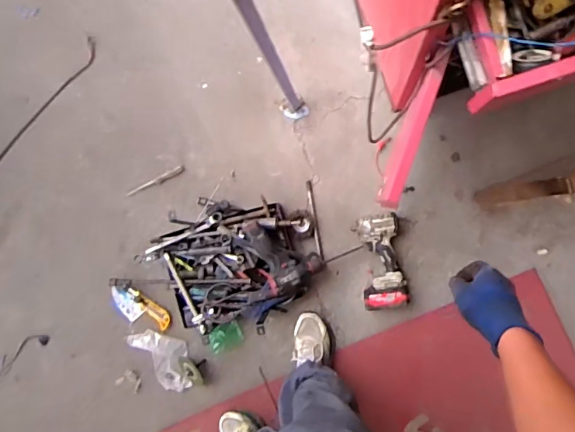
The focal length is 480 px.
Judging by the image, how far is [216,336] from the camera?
4.026 feet

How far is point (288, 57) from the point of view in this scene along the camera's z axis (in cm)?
128.4

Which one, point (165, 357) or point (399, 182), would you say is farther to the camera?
point (165, 357)

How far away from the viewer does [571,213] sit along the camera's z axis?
1.169 m

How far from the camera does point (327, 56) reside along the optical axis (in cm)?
126.3

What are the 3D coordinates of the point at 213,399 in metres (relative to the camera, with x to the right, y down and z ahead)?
(-0.185, 0.459, 1.218)

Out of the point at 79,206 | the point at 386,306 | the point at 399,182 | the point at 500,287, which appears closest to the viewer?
the point at 500,287

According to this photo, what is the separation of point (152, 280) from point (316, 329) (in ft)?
1.418

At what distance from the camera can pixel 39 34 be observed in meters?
1.310

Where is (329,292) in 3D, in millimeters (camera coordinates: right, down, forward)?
(109, 198, 1243)

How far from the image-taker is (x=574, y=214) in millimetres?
1170

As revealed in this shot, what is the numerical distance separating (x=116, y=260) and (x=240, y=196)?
0.348 metres

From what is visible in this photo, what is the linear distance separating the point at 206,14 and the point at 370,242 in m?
0.749

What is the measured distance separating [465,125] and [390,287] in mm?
453

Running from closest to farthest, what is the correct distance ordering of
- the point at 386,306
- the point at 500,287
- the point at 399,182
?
the point at 500,287 → the point at 399,182 → the point at 386,306

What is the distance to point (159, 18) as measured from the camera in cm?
133.0

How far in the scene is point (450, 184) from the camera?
1.232 metres

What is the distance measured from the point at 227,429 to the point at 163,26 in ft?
3.486

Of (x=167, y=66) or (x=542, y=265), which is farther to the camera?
(x=167, y=66)

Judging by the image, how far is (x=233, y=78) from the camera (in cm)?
129.3

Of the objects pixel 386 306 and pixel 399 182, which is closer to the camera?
pixel 399 182

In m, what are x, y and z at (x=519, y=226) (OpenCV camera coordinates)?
(0.587, 0.027, 1.194)

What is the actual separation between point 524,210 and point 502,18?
0.702 m
